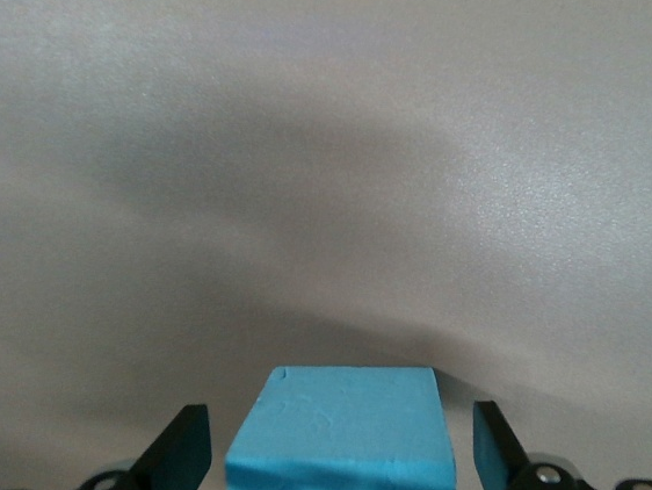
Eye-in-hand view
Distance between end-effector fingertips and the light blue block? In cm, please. 4.2 centimetres
